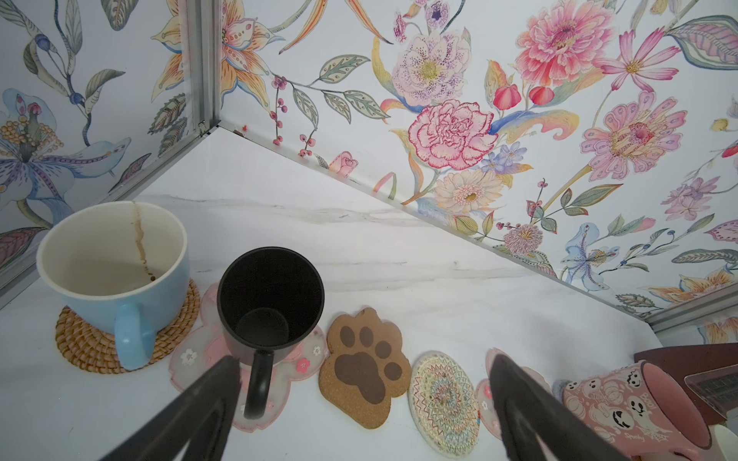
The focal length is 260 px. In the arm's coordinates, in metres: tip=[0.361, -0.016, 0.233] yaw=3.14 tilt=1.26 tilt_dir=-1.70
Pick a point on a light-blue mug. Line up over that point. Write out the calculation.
Light-blue mug: at (111, 258)
Going straight down, the gripper lands at: (272, 449)
Offset right in the image ≈ -0.179 m
Offset up in the image ≈ 0.117 m
Image right, in the arm's axes = (cos(yaw), sin(yaw)) = (cos(3.14), sin(3.14)) = (-1.000, 0.002)
Image up, in the arm's axes = (-sin(yaw), cos(yaw)) = (-0.002, -1.000)
Move = offset right * image right + offset up * image up = -0.179 * (-1.000, 0.002) + 0.117 * (-0.002, -1.000) = (0.179, -0.117) m
Target = tip + move = (0.361, -0.016) + (0.179, -0.117) = (0.540, -0.133) m
Distance to move = sqrt(0.179^2 + (-0.117)^2) = 0.214 m
Lined up before the move (within 0.02 m)? 0.214 >= 0.02, so no
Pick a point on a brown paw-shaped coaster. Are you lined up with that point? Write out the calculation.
Brown paw-shaped coaster: at (365, 372)
Going straight down, the gripper lands at: (272, 449)
Offset right in the image ≈ 0.091 m
Offset up in the image ≈ 0.069 m
Image right, in the arm's axes = (cos(yaw), sin(yaw)) = (cos(3.14), sin(3.14)) = (-1.000, 0.002)
Image up, in the arm's axes = (-sin(yaw), cos(yaw)) = (-0.002, -1.000)
Move = offset right * image right + offset up * image up = 0.091 * (-1.000, 0.002) + 0.069 * (-0.002, -1.000) = (-0.091, -0.069) m
Target = tip + move = (0.361, -0.016) + (-0.091, -0.069) = (0.270, -0.085) m
Distance to move = sqrt((-0.091)^2 + (-0.069)^2) = 0.114 m
Lined up (within 0.02 m)? 0.114 >= 0.02, so no
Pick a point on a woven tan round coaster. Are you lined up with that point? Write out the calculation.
Woven tan round coaster: at (85, 344)
Going straight down, the gripper lands at: (272, 449)
Offset right in the image ≈ -0.179 m
Offset up in the image ≈ 0.063 m
Image right, in the arm's axes = (cos(yaw), sin(yaw)) = (cos(3.14), sin(3.14)) = (-1.000, 0.002)
Image up, in the arm's axes = (-sin(yaw), cos(yaw)) = (-0.002, -1.000)
Move = offset right * image right + offset up * image up = -0.179 * (-1.000, 0.002) + 0.063 * (-0.002, -1.000) = (0.179, -0.063) m
Target = tip + move = (0.361, -0.016) + (0.179, -0.063) = (0.540, -0.079) m
Distance to move = sqrt(0.179^2 + (-0.063)^2) = 0.190 m
Lined up (within 0.02 m)? 0.190 >= 0.02, so no
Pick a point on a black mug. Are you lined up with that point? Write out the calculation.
Black mug: at (270, 290)
Going straight down, the gripper lands at: (272, 449)
Offset right in the image ≈ -0.038 m
Offset up in the image ≈ 0.121 m
Image right, in the arm's axes = (cos(yaw), sin(yaw)) = (cos(3.14), sin(3.14)) = (-1.000, 0.002)
Image up, in the arm's axes = (-sin(yaw), cos(yaw)) = (-0.002, -1.000)
Move = offset right * image right + offset up * image up = -0.038 * (-1.000, 0.002) + 0.121 * (-0.002, -1.000) = (0.038, -0.121) m
Target = tip + move = (0.361, -0.016) + (0.038, -0.121) = (0.399, -0.137) m
Distance to move = sqrt(0.038^2 + (-0.121)^2) = 0.127 m
Lined up (within 0.02 m)? 0.127 >= 0.02, so no
